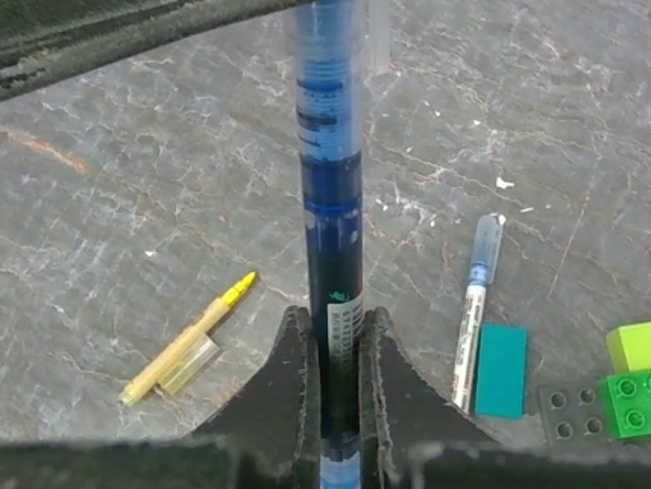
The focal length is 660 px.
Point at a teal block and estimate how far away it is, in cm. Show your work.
Position in the image: (500, 359)
Edge pixels: (498, 416), (503, 325)
Size in pixels = sqrt((503 - 498)^2 + (416 - 325)^2) = 91 px
Real size ≈ 5.0 cm
Depth = focal length * real size / size in pixels = 660 * 5.0 / 91 = 36.3 cm
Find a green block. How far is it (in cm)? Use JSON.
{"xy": [638, 343], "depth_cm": 34.7}
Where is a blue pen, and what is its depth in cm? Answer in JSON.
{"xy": [490, 222], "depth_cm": 39.6}
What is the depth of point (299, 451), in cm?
7.4
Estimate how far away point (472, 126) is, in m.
0.426
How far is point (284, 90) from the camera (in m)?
0.447
